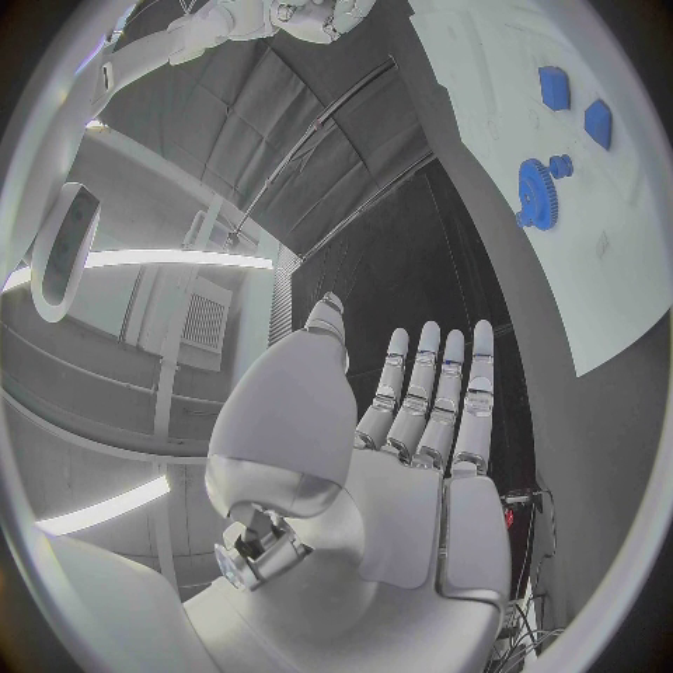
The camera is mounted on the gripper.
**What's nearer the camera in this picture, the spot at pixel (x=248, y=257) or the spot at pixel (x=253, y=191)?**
The spot at pixel (x=253, y=191).

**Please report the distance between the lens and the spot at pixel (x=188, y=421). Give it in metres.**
1.42 m.

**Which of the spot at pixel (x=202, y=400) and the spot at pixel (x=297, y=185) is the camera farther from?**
The spot at pixel (x=202, y=400).

